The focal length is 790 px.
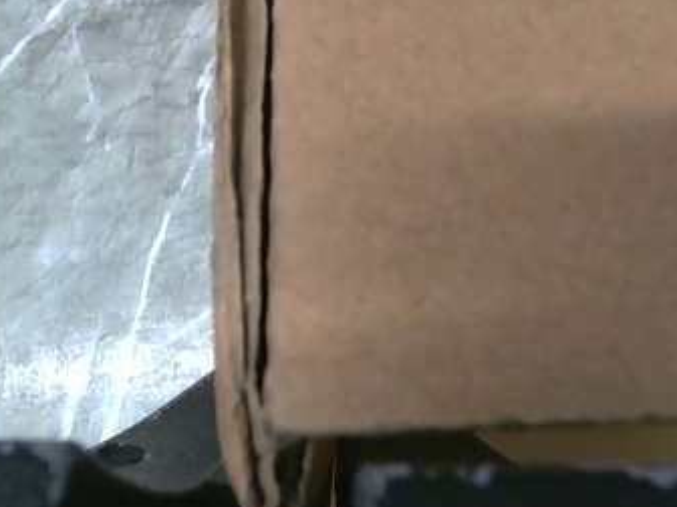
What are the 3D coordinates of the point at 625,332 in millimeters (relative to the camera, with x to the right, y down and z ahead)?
(22, 6, 61)

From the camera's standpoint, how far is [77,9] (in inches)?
10.03

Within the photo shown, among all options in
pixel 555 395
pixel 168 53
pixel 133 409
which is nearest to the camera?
pixel 555 395

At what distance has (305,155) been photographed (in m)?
0.064

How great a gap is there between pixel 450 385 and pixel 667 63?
3.2cm

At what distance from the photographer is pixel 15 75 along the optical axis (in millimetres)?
250

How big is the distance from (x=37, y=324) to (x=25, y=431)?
0.030 m

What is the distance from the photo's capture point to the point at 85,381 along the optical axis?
0.230 m

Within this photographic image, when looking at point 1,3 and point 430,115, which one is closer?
point 430,115

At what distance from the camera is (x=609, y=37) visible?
64 mm

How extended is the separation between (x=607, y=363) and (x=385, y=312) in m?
0.017

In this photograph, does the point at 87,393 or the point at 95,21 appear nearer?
the point at 87,393

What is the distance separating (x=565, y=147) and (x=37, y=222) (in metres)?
0.208

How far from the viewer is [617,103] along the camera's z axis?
6.3cm

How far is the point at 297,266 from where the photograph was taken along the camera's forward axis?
64 millimetres

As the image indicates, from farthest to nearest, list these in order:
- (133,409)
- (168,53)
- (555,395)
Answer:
1. (168,53)
2. (133,409)
3. (555,395)

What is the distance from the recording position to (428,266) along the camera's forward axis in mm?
63

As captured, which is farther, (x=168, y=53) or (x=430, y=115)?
(x=168, y=53)

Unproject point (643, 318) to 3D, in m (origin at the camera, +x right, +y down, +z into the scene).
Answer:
(0.024, 0.005, 0.061)

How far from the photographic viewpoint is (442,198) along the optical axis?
0.063m

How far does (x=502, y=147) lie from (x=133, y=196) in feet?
0.634

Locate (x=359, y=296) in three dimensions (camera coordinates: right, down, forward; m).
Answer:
(0.002, 0.003, 0.063)
